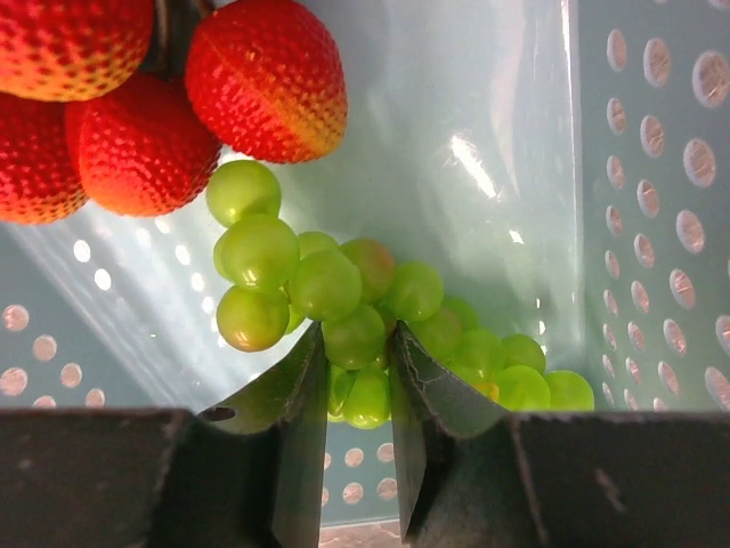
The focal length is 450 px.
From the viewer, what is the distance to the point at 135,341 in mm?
186

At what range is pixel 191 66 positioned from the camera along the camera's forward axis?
9.8 cm

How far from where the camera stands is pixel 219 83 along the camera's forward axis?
3.76 inches

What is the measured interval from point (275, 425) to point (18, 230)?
0.477ft

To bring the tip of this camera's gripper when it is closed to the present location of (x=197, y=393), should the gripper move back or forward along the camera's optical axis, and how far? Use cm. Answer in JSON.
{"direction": "forward", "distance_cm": 5.5}

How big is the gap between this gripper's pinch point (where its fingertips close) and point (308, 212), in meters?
0.042

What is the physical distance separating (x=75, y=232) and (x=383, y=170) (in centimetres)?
11.5

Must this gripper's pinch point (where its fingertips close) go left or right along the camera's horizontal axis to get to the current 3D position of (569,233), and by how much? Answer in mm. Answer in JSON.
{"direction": "right", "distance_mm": 71}

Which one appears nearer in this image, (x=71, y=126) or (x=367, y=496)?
(x=71, y=126)

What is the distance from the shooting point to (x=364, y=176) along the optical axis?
0.466 ft

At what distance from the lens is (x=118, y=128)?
103 mm

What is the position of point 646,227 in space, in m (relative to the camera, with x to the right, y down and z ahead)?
(0.075, -0.013, 0.118)

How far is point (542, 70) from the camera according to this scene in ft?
0.400

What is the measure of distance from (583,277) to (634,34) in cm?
8.2

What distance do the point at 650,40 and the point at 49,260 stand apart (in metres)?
0.195

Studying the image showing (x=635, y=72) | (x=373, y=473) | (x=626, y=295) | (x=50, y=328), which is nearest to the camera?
(x=635, y=72)

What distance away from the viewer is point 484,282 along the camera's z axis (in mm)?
163

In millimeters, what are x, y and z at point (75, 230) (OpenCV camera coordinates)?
(-105, -17, 161)

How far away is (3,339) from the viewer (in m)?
0.145

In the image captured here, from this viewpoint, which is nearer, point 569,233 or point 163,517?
point 163,517

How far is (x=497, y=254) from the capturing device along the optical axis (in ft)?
0.511

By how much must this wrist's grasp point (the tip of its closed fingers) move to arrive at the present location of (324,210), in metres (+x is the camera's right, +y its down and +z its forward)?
(-0.012, -0.039, 0.000)

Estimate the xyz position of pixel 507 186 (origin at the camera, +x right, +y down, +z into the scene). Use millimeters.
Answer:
(45, -28, 142)

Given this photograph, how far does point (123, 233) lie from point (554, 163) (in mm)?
148

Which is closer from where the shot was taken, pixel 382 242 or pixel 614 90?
pixel 614 90

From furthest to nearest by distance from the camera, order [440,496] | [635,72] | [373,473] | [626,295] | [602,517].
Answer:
1. [373,473]
2. [626,295]
3. [635,72]
4. [440,496]
5. [602,517]

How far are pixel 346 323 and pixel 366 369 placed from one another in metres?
0.020
